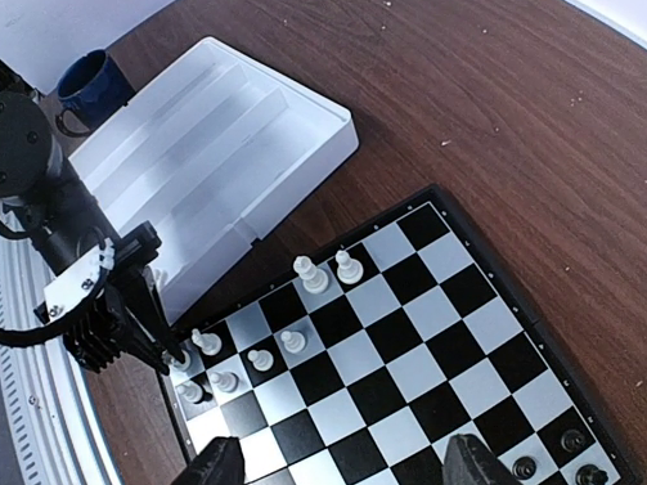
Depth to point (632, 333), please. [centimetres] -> approx. 26.6 cm
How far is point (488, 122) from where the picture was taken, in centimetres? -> approx. 38.2 cm
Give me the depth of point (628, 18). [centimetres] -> approx. 39.4 cm
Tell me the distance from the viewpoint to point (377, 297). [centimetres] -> approx. 31.8 cm
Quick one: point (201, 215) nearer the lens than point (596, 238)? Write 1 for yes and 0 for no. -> 0
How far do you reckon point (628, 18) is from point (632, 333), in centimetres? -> approx. 39.3 cm
